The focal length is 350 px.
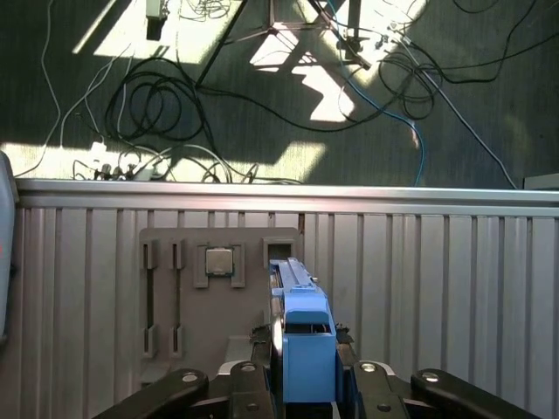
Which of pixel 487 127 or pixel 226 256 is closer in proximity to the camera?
pixel 226 256

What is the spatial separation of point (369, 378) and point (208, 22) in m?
1.422

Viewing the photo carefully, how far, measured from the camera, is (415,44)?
4.262ft

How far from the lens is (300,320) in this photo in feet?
0.445

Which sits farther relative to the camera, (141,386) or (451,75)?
(451,75)

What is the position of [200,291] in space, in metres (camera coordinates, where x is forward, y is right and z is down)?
(0.443, -0.101, 0.099)

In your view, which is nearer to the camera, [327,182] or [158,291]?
[158,291]

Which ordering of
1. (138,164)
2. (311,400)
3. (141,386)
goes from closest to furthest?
(311,400)
(141,386)
(138,164)

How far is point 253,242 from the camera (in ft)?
1.461

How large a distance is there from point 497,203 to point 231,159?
0.958 m

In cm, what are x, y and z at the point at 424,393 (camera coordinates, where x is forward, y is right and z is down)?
(10.5, 4.4, 5.5)

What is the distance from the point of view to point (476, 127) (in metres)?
1.312

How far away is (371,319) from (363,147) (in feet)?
3.105

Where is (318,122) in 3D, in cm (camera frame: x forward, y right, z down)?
(129.2, 14.6, -34.1)

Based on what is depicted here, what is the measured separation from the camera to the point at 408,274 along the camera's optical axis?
1.521 ft

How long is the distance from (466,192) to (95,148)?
48.79 inches

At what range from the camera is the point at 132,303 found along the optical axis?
44.9 cm

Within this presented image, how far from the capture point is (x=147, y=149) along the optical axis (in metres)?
1.267

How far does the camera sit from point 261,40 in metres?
1.278

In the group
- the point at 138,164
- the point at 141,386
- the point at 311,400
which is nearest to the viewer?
the point at 311,400

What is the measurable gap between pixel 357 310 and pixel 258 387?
385mm

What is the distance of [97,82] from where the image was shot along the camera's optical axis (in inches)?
49.72

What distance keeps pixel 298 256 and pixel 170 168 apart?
37.17 inches
